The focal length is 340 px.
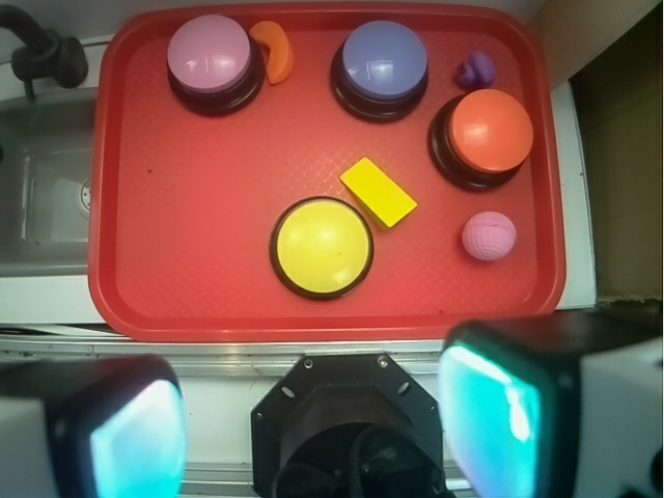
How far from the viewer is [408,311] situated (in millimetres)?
299

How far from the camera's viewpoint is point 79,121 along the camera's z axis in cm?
32.0

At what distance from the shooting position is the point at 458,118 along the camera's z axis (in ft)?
0.89

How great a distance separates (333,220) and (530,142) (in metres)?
0.18

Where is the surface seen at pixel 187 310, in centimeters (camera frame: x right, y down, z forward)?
(-11.5, 5.1, 30.6)

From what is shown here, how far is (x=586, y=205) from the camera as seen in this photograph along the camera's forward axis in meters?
0.31

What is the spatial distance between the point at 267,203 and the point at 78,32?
25.9cm

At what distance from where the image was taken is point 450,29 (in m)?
0.31

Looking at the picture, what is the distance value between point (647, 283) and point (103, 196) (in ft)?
1.58

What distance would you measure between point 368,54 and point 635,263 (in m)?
0.29

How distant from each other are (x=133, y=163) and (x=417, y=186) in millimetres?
261

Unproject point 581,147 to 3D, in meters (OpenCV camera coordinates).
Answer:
(0.257, -0.103, 0.311)

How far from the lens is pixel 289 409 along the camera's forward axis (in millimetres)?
271

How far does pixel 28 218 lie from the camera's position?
31.6cm

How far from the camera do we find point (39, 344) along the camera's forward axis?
30.7 centimetres

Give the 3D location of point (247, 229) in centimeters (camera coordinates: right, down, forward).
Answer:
(-6.0, -2.1, 30.5)

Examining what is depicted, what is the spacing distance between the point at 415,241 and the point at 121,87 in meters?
0.31

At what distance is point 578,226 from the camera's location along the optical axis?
1.018ft
